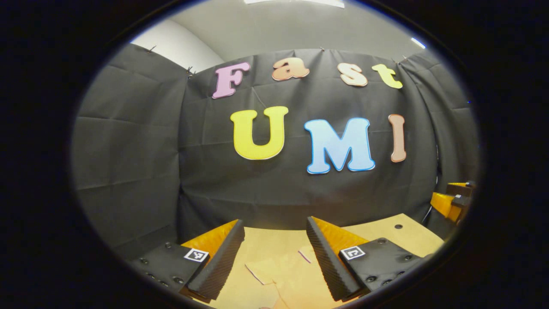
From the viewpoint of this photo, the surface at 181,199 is 85.0 cm away.
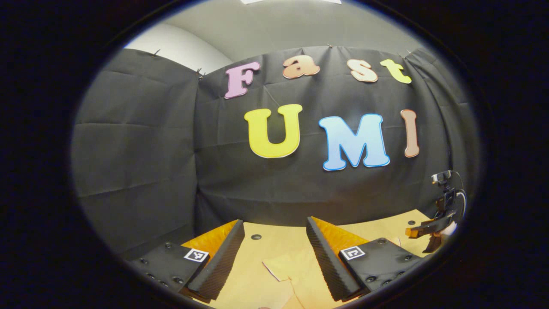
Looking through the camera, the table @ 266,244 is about 56.7 cm away.
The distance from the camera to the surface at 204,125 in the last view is 104.5 cm.
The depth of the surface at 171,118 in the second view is 84.8 cm.
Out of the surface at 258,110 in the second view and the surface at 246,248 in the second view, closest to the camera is the surface at 246,248 in the second view.
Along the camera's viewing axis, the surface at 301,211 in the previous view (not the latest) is 70.6 cm out.
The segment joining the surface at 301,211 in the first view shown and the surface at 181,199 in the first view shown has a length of 90.0 cm.
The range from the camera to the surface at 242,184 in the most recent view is 85.8 cm.
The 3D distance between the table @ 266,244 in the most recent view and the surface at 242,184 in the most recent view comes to 45.3 cm.
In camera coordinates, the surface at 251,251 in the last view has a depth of 50.6 cm.
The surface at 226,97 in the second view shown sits 105.5 cm from the camera.
